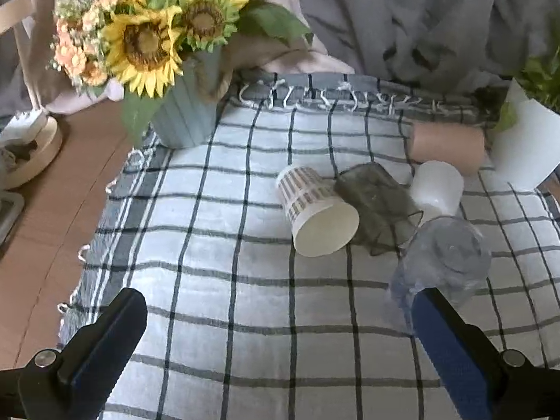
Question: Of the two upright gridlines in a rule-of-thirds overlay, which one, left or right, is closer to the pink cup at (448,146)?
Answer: right

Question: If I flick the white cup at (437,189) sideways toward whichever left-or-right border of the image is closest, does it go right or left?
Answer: right

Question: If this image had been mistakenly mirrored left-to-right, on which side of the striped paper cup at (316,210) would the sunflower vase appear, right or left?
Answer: right

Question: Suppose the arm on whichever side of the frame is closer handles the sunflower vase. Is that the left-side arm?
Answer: yes

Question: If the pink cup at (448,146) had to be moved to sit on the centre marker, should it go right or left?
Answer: left

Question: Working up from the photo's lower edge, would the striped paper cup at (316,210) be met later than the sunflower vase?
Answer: no

